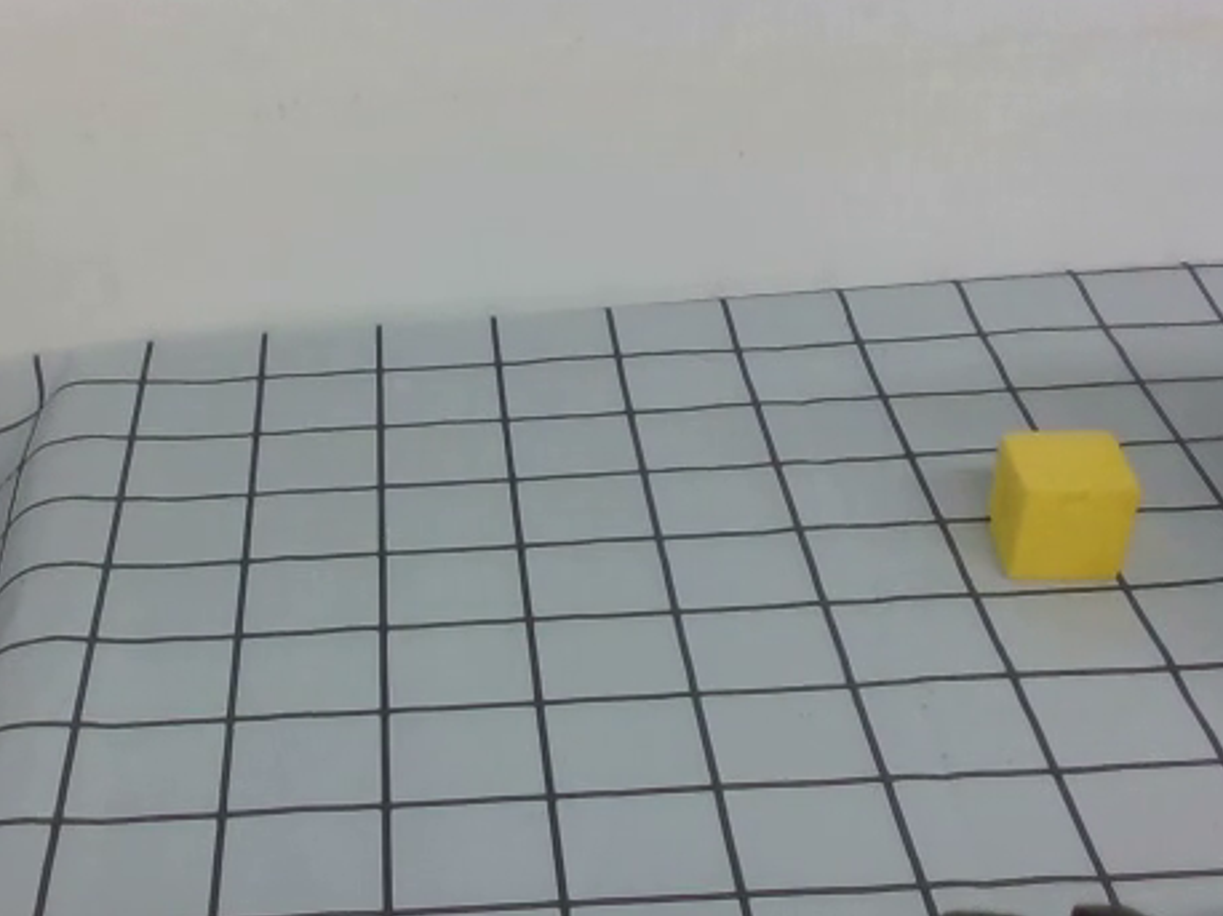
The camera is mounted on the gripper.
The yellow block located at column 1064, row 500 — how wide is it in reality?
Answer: 0.05 m
